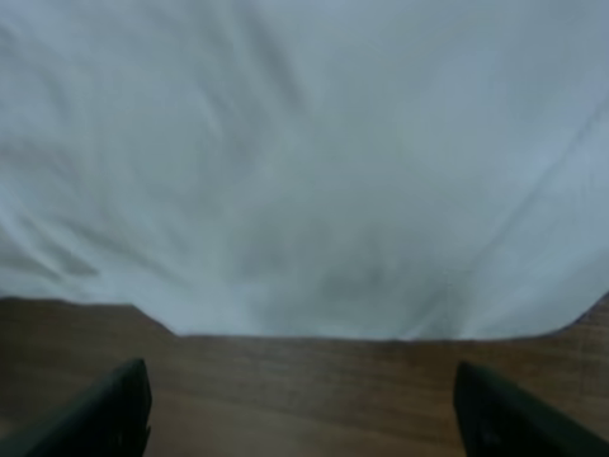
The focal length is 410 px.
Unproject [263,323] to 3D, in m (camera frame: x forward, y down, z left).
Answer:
(0.140, 0.032, 0.014)

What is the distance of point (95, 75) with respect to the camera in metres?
0.122

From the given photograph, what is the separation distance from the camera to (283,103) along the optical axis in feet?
0.351

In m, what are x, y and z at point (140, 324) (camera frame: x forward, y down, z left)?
(0.161, 0.037, 0.064)

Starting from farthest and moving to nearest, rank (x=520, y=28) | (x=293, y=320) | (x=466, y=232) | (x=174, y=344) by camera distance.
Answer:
(x=174, y=344), (x=293, y=320), (x=466, y=232), (x=520, y=28)

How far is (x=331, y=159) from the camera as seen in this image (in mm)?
109

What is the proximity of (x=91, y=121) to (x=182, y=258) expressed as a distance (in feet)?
0.170

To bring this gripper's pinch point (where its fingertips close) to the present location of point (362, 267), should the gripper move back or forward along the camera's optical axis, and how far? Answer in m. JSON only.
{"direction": "forward", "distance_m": 0.024}

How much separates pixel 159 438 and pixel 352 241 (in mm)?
141

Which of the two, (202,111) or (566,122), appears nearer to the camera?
(566,122)

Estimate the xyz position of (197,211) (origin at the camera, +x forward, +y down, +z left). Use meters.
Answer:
(0.130, -0.005, 0.034)

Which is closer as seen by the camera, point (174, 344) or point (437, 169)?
point (437, 169)

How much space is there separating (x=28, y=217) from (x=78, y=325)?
49 millimetres

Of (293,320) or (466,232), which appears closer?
(466,232)

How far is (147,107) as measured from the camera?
0.121 meters

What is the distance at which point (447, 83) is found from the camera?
9.3cm

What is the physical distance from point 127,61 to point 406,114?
80 millimetres

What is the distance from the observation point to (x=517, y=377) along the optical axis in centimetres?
11.6

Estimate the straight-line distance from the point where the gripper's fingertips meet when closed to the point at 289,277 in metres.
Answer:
0.039

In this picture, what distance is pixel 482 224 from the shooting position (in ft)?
0.336

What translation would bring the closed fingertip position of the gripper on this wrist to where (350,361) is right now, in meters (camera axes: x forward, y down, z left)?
(0.039, 0.009, -0.014)

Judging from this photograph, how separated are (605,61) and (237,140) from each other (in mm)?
87

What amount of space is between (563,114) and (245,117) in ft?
0.251

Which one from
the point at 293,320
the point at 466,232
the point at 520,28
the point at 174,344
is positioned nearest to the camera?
the point at 520,28

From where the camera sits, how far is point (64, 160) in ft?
0.459

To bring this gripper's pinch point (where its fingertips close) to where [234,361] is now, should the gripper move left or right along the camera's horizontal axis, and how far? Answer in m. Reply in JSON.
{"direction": "left", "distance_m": 0.027}

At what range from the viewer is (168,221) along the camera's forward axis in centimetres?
13.6
